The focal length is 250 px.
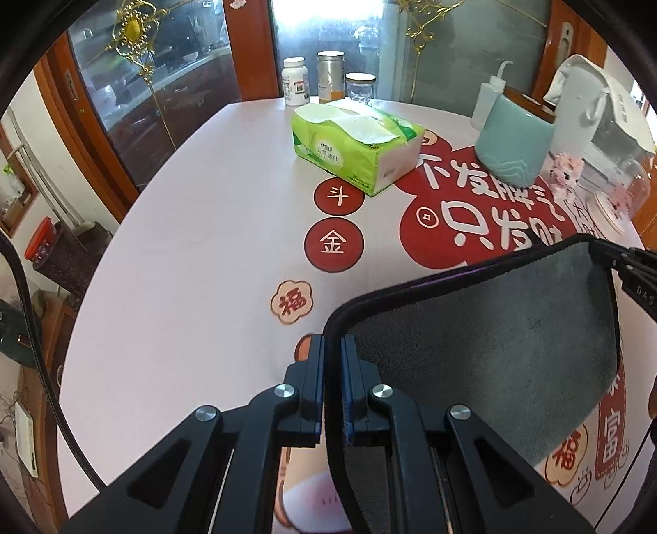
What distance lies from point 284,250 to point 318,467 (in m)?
0.188

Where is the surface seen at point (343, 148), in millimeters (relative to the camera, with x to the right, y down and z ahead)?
(17, -137, 241)

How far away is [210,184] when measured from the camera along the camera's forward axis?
0.296 m

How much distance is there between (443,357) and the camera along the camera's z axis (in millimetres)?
170

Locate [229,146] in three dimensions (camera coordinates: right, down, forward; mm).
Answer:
(-156, -210, 344)

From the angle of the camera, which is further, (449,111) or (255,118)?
(449,111)

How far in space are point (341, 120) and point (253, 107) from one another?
32.4 cm

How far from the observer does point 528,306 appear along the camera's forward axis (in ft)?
0.617

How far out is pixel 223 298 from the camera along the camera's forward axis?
8.36 inches

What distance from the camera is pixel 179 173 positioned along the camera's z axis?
0.320 m

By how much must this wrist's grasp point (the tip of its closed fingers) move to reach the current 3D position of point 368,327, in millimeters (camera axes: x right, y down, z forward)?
(31, 2, 54)

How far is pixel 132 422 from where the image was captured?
15.0 cm

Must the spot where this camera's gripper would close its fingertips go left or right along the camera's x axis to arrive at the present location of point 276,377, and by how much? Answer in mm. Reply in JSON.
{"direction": "left", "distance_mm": 38}

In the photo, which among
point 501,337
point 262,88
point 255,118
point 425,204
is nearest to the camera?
point 501,337

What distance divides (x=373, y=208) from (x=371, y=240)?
44 millimetres

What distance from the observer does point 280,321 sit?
0.659 feet

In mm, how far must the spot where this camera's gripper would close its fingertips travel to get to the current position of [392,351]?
67

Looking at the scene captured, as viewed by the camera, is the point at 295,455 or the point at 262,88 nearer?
the point at 295,455

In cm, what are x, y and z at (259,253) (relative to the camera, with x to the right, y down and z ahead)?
(-6.5, -2.4, 23.5)

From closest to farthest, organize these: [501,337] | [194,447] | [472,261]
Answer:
[194,447], [501,337], [472,261]

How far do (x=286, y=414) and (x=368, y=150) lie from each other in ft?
0.757

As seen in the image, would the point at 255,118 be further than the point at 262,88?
No

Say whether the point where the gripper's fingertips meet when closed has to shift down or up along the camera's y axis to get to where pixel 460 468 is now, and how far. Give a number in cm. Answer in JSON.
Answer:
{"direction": "down", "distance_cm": 1.7}

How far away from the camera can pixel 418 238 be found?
0.240m

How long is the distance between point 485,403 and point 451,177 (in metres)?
0.277

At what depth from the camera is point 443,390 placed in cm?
15.9

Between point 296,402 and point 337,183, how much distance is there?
0.845 feet
